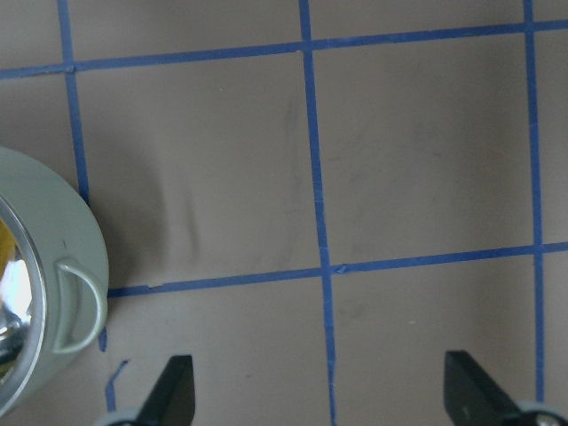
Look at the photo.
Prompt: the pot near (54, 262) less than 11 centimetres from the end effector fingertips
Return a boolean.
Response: False

